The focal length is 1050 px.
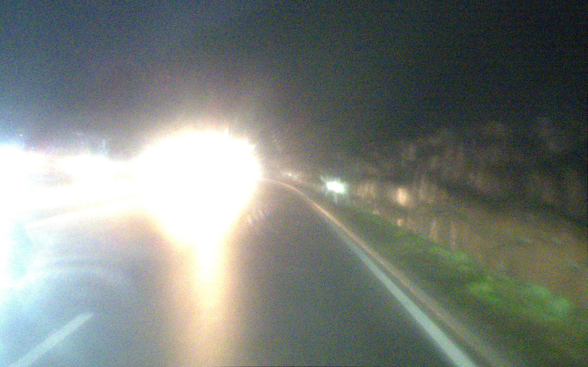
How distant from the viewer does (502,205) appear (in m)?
13.8

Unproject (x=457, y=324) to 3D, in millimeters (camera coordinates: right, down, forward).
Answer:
(1576, 1367, 9973)

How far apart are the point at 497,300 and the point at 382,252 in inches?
274

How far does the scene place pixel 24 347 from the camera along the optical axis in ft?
28.4

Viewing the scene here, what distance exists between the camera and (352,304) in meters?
11.6

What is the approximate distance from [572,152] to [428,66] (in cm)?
3962

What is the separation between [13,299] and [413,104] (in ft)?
145

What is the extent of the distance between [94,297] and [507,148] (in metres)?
5.81

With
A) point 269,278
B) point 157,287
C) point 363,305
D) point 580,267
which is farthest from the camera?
point 269,278

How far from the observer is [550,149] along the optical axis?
36.9 ft

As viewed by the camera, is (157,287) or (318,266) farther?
(318,266)

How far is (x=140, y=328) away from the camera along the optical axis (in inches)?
394

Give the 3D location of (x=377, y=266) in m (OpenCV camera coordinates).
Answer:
(1.31, 1.32, 16.06)

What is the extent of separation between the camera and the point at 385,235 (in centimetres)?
2111

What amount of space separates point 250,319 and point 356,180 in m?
27.5

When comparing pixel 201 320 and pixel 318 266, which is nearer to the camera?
pixel 201 320

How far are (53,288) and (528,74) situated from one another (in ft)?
65.6

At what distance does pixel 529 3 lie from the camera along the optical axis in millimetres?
29023

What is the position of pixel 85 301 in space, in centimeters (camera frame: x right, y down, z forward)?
(-230, 135, 1170)

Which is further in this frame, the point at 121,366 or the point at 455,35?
the point at 455,35

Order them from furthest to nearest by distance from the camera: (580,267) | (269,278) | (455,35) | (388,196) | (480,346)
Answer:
(455,35), (388,196), (269,278), (580,267), (480,346)

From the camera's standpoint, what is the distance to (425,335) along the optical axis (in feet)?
31.2

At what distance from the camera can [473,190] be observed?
1607 centimetres
